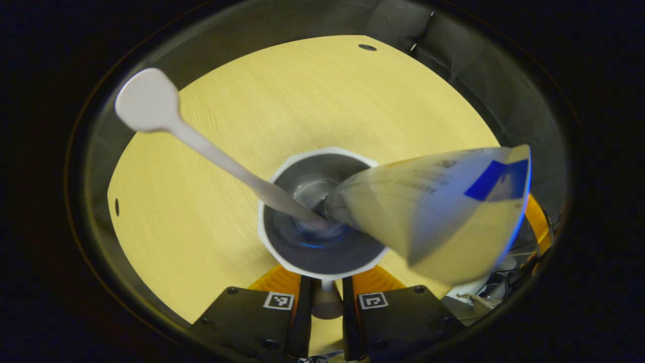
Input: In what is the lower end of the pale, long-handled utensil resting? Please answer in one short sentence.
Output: It is resting inside the cup-like container.
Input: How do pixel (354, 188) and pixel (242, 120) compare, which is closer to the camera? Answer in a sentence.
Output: Of pixel (354, 188) and pixel (242, 120), the camera is closer to pixel (354, 188).
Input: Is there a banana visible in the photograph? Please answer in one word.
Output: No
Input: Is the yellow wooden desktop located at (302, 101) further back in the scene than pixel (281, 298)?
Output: yes
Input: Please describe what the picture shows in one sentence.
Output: A wide-angle view shows a gripper at a light-coloured container with a pale, long-handled utensil and a crumpled, blue-marked packet in it, above a yellow wood-like surface.
